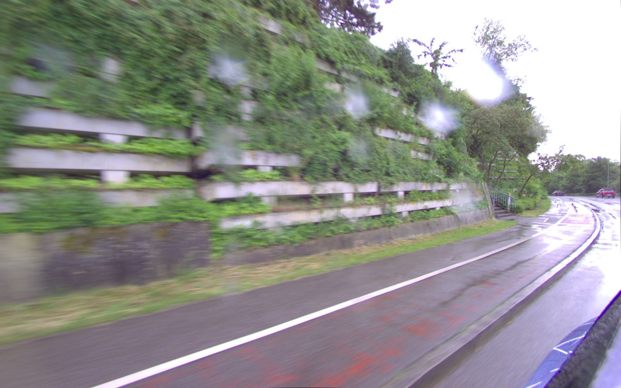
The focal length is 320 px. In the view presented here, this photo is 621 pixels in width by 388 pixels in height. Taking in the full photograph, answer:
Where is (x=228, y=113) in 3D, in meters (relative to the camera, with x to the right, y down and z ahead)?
(-1.60, -1.52, 6.63)

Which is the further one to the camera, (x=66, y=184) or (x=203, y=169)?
(x=203, y=169)

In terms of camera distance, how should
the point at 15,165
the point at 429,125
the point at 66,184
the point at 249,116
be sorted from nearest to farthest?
the point at 15,165
the point at 66,184
the point at 249,116
the point at 429,125

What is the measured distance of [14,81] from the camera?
4.78 metres

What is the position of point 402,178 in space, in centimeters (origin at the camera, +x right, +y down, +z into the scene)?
(287, -33, 959)

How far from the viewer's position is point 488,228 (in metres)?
11.8

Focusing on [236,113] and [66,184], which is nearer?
[66,184]

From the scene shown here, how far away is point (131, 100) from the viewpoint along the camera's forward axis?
5.42 m

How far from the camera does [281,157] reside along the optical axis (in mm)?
6608

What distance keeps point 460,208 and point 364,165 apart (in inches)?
242

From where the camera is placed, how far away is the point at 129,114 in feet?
17.6

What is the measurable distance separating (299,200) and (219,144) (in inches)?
84.3

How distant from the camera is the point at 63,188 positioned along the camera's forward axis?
446 centimetres

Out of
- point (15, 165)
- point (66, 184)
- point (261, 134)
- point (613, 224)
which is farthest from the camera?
point (613, 224)

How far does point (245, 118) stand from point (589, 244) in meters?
9.77

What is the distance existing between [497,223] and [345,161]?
946 centimetres

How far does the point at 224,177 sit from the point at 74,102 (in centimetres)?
249

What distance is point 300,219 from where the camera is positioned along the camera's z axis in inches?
261

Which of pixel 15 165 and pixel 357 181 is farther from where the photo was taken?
pixel 357 181

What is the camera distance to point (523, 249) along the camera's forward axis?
7821 mm

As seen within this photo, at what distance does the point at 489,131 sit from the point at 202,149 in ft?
73.9

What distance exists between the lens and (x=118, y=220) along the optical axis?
4475 mm

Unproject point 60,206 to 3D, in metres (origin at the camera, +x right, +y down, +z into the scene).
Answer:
(-3.19, 0.20, 4.17)
